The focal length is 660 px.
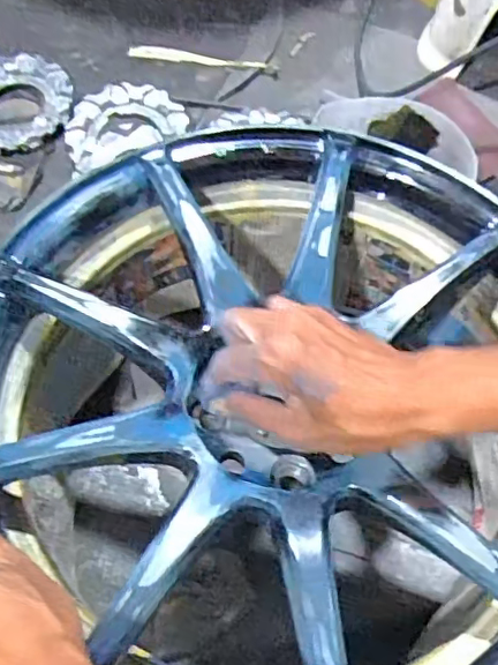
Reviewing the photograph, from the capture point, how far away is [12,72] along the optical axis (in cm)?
75.9

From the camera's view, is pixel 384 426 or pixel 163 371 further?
pixel 163 371

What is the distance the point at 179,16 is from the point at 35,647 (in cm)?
74.2

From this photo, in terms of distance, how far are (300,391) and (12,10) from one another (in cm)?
69.2

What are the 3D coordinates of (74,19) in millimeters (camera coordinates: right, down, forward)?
(-210, -375, 815)

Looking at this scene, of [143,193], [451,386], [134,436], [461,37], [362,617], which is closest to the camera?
[451,386]

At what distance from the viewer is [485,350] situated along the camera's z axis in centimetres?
37.0

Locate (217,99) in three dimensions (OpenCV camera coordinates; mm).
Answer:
(-36, -267, 776)

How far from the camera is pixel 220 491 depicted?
395 millimetres

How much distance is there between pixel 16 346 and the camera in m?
0.46

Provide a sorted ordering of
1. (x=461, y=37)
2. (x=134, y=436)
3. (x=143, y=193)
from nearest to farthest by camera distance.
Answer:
1. (x=134, y=436)
2. (x=143, y=193)
3. (x=461, y=37)

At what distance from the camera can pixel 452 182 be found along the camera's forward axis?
0.50 m

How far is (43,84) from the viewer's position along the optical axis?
29.72 inches

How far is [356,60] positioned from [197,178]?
0.39m

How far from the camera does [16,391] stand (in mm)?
453

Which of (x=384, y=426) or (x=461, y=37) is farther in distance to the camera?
(x=461, y=37)

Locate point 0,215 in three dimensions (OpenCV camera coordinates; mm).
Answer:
(-258, -121, 694)

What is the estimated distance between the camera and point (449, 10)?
2.440 feet

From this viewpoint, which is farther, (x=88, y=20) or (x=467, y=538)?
(x=88, y=20)

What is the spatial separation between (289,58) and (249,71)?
1.98 inches

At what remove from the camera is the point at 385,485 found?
0.40 metres

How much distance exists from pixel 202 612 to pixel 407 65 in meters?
0.65

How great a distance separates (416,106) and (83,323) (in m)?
0.42
